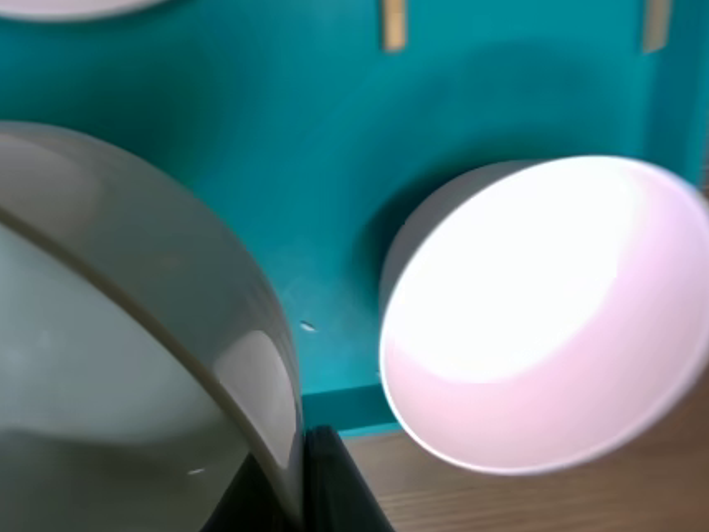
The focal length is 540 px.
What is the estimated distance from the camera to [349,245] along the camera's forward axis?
210 mm

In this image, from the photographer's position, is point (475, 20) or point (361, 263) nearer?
point (475, 20)

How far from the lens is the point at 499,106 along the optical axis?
201 mm

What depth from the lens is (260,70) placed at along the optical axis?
0.588ft

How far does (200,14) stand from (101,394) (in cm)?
12.3

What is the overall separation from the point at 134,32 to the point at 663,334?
21.4cm

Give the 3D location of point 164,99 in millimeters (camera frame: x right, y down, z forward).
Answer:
(-65, -57, 177)

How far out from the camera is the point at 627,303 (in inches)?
8.57

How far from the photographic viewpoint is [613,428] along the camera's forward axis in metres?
0.212

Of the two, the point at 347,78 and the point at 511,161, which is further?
the point at 511,161

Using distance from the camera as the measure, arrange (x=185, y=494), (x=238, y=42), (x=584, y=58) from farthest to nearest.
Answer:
(x=584, y=58), (x=238, y=42), (x=185, y=494)

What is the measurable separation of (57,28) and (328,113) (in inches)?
3.66

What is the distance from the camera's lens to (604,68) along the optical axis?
0.203 metres

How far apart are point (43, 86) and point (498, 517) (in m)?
0.287

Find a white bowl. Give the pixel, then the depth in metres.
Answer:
(19, 324), 0.114 metres

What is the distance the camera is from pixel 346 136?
19.4 cm

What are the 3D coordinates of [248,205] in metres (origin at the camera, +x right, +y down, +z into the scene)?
(-0.039, -0.022, 0.196)

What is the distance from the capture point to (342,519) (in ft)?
0.202
